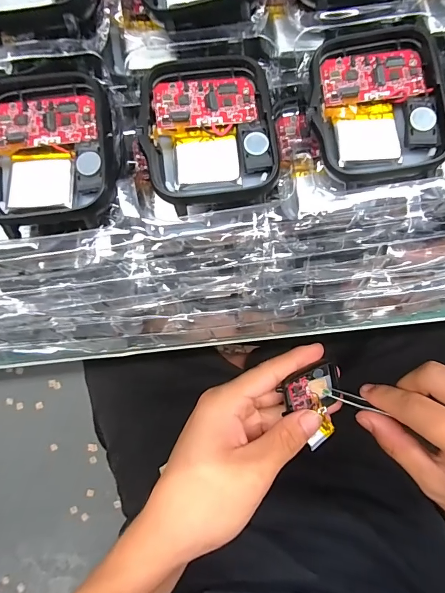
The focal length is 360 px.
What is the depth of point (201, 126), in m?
0.104
